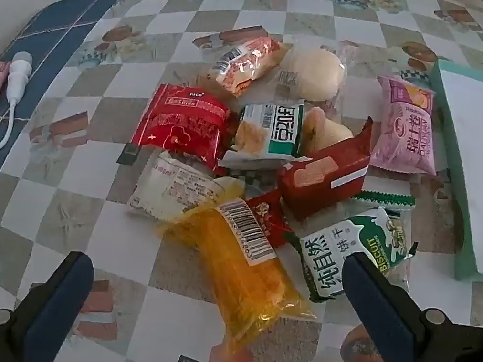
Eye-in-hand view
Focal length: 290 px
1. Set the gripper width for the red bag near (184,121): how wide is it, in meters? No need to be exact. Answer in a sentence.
A gripper closing on the red bag near (184,121) needs an opening of about 0.07 meters.
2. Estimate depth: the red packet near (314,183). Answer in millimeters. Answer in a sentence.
Seen from the camera, the red packet near (314,183) lies at a depth of 187 millimeters.
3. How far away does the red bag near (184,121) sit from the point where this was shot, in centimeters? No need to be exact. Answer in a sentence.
The distance from the camera to the red bag near (184,121) is 24 centimeters.
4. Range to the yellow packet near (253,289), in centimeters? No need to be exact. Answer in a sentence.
In this image, the depth of the yellow packet near (253,289) is roughly 16 centimeters.
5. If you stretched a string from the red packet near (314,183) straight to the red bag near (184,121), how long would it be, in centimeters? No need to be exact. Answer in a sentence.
A string stretched from the red packet near (314,183) to the red bag near (184,121) would measure 11 centimeters.
